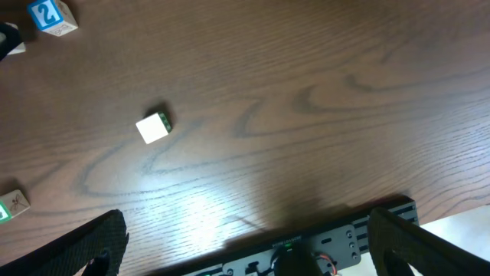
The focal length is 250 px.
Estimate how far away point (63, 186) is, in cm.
34.2
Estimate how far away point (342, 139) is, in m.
0.362
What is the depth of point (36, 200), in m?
0.342
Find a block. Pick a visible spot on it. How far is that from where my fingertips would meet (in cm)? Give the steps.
Where the fingertips would meet: pixel (242, 228), depth: about 9.5 cm
Block: pixel (154, 126), depth: about 30.8 cm
Ahead = object depth - fingertip depth = 30.8 - 9.5 = 21.3 cm
Right of the fingertips: about -10.9 cm
Down from the fingertips: about -4.7 cm
Straight-line distance = sqrt(ahead^2 + right^2 + down^2) = sqrt(21.3^2 + (-10.9)^2 + (-4.7)^2) = 24.4 cm
